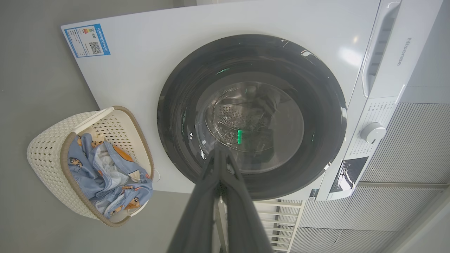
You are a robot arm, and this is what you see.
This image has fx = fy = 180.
(1) Estimate the camera's range to the washing machine near 269,78. I need it in cm.
Solution: Somewhere near 40.1 centimetres.
(2) How wide does the hand have to open to take the warning sticker near 86,39 (cm)?
Solution: 6.7 centimetres or so.
